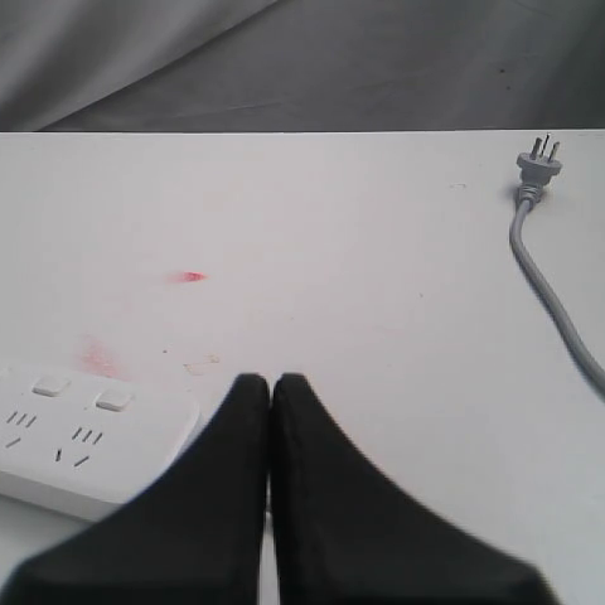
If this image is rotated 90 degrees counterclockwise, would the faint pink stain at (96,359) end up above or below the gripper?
below

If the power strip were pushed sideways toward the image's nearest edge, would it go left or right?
left

